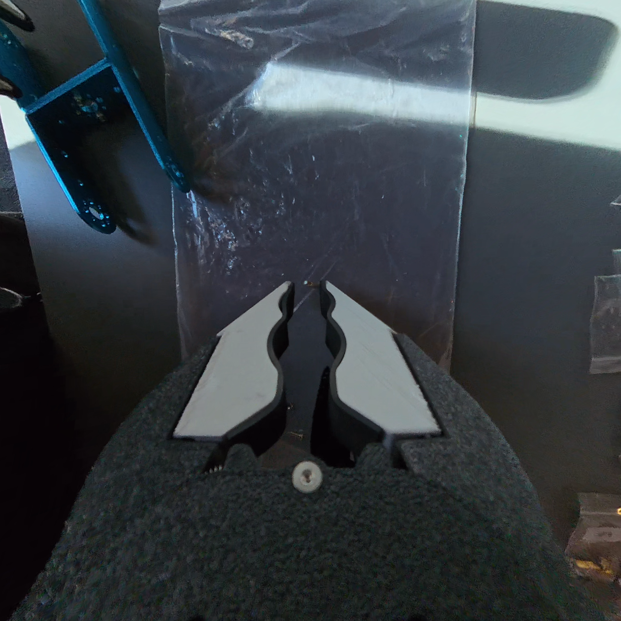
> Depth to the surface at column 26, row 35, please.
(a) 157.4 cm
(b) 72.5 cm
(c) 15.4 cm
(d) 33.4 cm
(c) 15.4 cm
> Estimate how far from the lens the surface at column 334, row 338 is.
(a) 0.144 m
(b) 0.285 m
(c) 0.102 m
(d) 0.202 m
(c) 0.102 m
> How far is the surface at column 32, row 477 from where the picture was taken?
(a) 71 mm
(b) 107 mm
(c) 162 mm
(c) 162 mm
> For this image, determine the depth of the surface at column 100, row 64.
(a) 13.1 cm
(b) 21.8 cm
(a) 13.1 cm
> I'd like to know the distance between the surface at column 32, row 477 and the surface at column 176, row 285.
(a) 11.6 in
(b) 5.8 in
(b) 5.8 in
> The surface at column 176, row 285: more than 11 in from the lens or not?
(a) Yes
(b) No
(b) No
